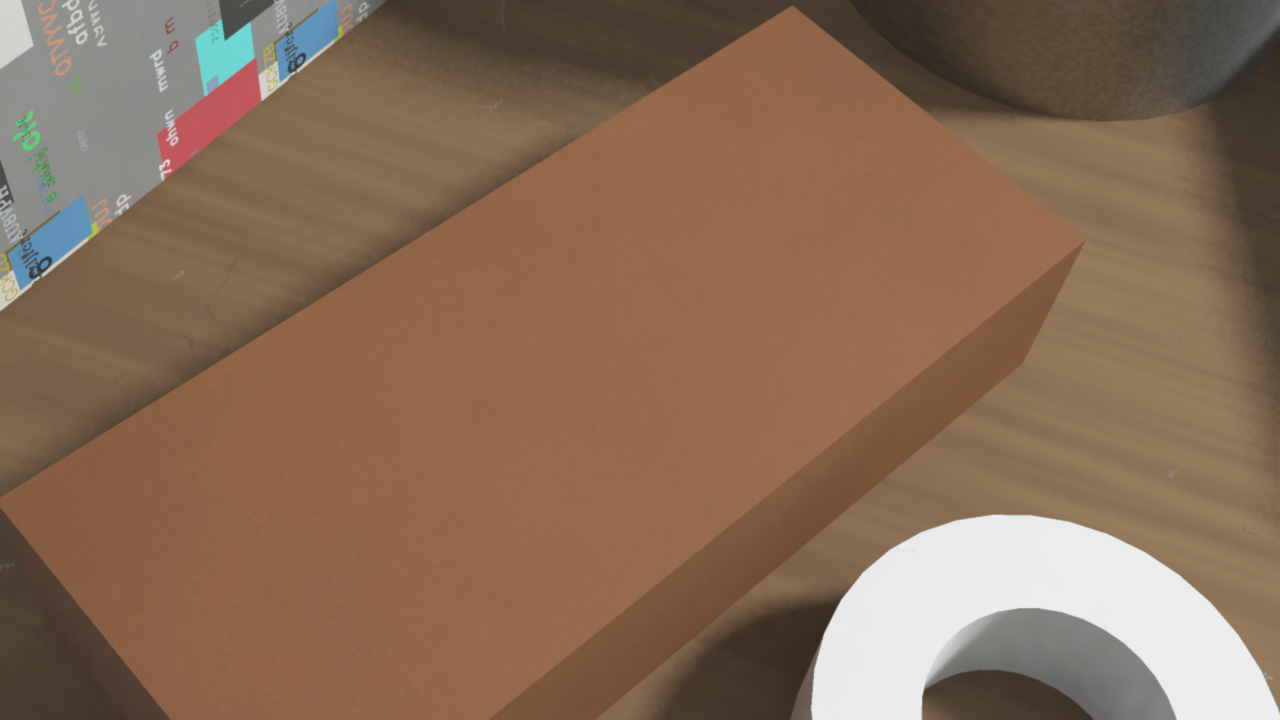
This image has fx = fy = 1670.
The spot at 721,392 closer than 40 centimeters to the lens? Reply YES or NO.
YES

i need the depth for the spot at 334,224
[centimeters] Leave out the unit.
25.7

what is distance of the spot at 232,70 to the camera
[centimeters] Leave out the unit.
25.7

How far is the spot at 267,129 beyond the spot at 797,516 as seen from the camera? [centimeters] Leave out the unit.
4.7

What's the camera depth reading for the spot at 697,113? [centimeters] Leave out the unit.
23.6

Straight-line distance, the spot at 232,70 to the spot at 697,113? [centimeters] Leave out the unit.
7.5

